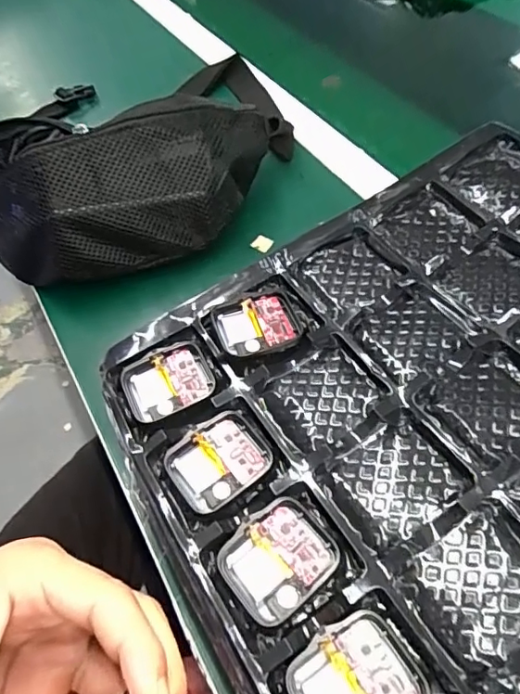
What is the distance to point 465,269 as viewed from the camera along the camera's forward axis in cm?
28.6

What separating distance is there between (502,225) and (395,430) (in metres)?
0.141

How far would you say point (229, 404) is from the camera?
0.821ft

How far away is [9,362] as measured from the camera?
127.9 cm

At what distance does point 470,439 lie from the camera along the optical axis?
0.228m

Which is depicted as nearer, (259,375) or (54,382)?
(259,375)

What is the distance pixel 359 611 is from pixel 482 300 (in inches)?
6.44

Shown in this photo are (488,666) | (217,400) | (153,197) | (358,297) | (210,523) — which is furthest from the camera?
(153,197)

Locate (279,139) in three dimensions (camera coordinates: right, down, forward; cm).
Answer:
(1.9, -20.0, 50.0)

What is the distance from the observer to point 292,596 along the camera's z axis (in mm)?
204

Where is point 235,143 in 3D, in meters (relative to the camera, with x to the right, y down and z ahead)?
(-0.021, -0.174, 0.440)

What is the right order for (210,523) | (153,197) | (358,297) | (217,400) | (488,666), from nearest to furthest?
(488,666), (210,523), (217,400), (358,297), (153,197)

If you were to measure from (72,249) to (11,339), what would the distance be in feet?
3.421

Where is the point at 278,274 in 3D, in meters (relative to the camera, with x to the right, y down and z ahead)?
(0.010, -0.041, 0.289)

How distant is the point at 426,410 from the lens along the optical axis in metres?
0.237

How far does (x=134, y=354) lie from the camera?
266 mm

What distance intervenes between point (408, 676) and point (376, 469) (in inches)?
2.99

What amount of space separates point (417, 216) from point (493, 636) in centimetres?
21.7

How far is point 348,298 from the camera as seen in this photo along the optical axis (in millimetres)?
283

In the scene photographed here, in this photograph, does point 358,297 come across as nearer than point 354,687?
No

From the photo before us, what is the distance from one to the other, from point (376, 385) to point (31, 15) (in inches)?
35.12

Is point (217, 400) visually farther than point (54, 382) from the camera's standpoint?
No

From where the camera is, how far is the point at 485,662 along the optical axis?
18.9cm
